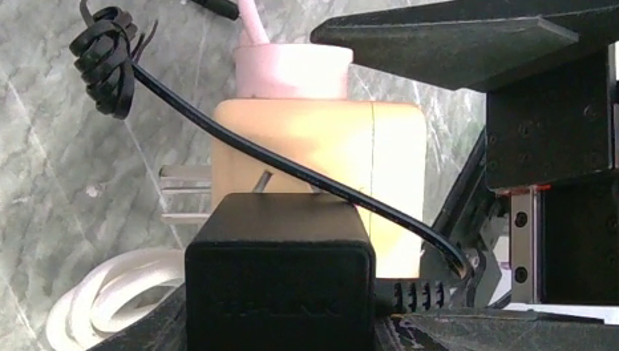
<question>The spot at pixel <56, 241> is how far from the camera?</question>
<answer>236 millimeters</answer>
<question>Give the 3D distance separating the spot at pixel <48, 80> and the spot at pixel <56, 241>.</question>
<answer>65 millimeters</answer>
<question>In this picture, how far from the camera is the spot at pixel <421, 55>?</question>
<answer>184 millimeters</answer>
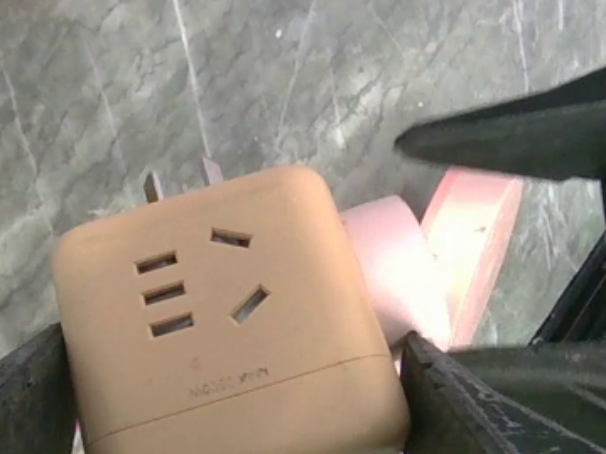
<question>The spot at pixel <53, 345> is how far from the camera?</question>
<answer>129 millimeters</answer>
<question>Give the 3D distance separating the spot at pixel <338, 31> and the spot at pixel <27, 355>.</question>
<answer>261 millimeters</answer>
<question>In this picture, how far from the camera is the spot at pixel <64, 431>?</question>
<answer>128 millimeters</answer>
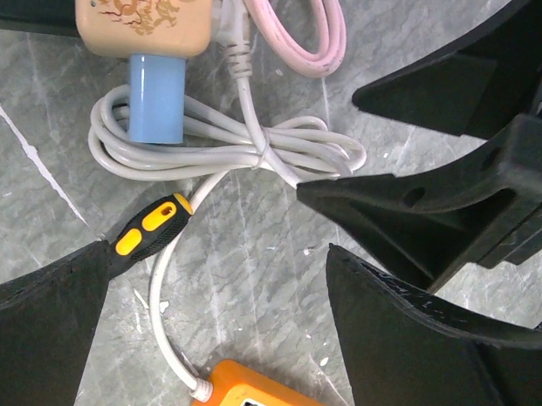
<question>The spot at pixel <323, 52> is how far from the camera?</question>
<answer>249 millimeters</answer>
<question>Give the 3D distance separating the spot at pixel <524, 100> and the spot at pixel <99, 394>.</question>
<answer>294 millimeters</answer>
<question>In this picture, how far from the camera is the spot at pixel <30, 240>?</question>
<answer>210 millimeters</answer>
